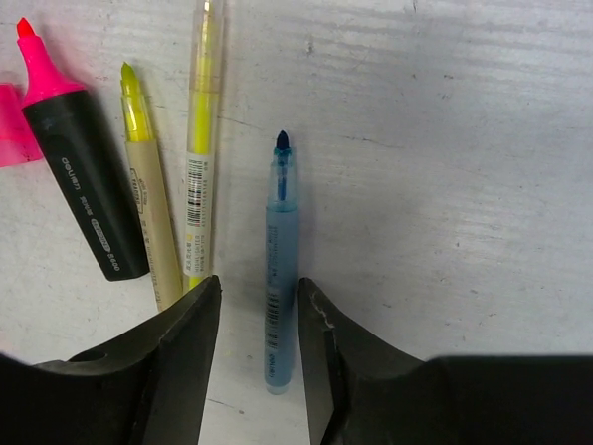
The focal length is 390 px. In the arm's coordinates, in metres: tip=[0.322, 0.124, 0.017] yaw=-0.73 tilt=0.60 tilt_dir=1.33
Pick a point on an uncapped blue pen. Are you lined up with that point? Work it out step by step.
Uncapped blue pen: pixel (280, 270)
Going straight down, the gripper lands at: (260, 285)
Gap right in the image ≈ 0.008 m
Gap up in the image ≈ 0.009 m
Image right, in the arm's axes = (cos(yaw), sin(yaw)) = (cos(-0.73), sin(-0.73)) = (0.745, -0.667)
Image up, in the arm's axes = (-sin(yaw), cos(yaw)) = (0.667, 0.745)
Move = gap right × image right + gap up × image up = 0.008 × (0.745, -0.667) + 0.009 × (0.667, 0.745) = (0.012, 0.001) m
New position = tip + move = (0.322, 0.124) + (0.012, 0.001) = (0.334, 0.125) m
Distance to move = √(0.012² + 0.001²) = 0.012 m
Lined up (within 0.02 m)? 0.012 < 0.02, so yes
